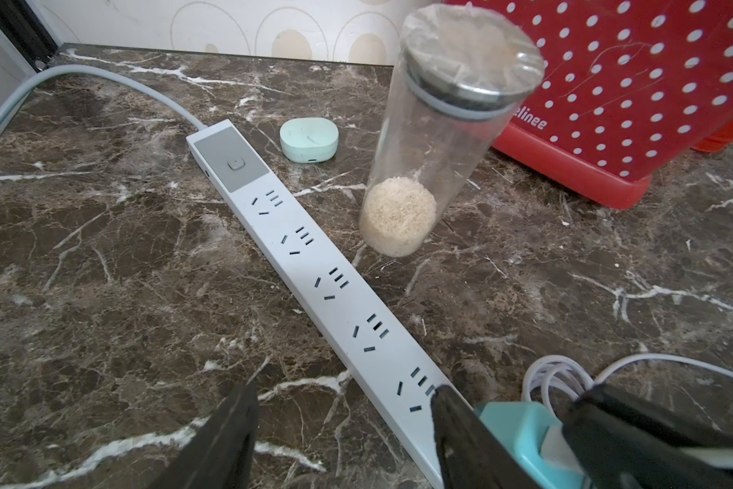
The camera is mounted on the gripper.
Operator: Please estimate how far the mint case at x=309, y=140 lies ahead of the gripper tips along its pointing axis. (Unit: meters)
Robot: ~0.222 meters
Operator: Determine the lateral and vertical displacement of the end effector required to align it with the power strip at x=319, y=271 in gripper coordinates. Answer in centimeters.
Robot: 1.7 centimeters left, then 2.0 centimeters down
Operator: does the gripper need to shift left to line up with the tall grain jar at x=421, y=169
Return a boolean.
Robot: false
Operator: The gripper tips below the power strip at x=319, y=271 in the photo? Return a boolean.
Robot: true
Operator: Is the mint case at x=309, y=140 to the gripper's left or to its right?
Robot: left
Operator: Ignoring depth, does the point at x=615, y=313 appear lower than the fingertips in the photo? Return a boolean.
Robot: false
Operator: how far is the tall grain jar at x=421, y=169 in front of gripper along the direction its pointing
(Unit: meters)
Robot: ~0.097 meters
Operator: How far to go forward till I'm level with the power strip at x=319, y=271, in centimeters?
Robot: ~11.0 centimeters
